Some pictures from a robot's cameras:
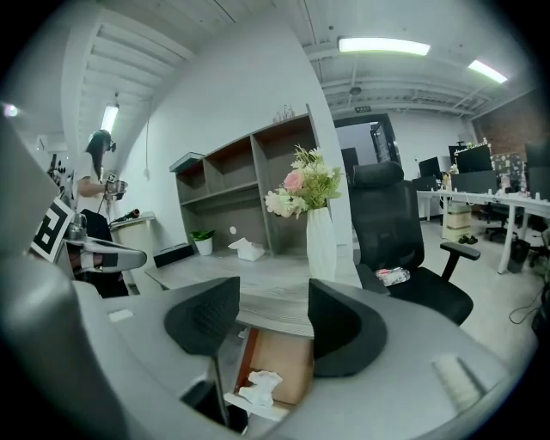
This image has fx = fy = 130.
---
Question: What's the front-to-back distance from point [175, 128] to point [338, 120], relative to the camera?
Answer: 147.6 centimeters

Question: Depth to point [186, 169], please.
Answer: 70.8 centimeters

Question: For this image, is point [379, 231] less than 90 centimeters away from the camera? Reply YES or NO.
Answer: YES

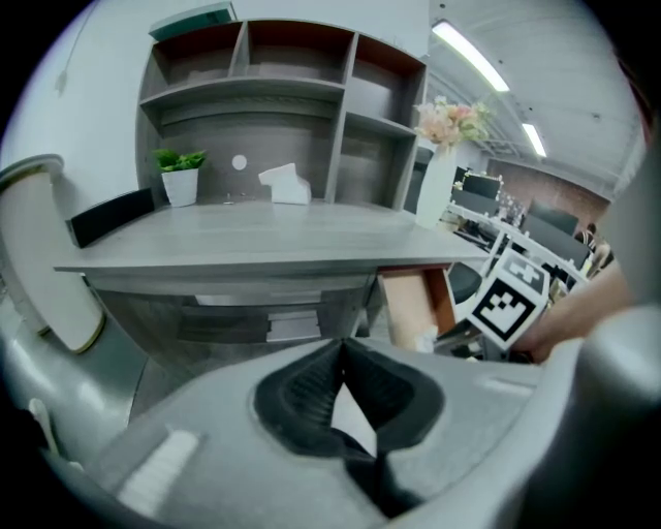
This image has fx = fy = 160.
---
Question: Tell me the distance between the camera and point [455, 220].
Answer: 225.6 centimeters

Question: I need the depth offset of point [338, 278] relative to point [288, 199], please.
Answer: -14.4 centimeters

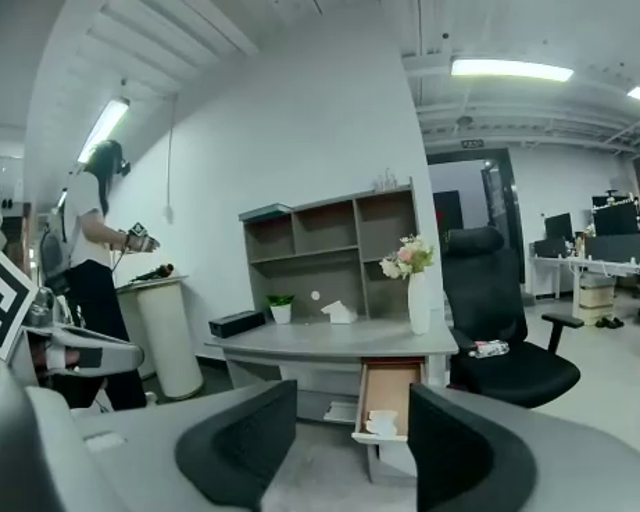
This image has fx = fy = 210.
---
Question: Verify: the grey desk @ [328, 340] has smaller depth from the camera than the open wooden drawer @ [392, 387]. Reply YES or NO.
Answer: NO

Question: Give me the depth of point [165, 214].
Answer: 167.0 centimeters

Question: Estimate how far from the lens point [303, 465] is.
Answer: 76.0 centimeters

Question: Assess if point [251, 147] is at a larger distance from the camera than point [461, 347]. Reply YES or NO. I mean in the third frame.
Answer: YES

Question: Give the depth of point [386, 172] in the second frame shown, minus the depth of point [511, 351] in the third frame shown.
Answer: -17.4 centimeters

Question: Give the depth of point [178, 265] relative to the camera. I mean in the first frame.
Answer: 57.7 centimeters

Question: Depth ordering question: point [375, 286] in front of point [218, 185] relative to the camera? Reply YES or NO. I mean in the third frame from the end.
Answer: YES

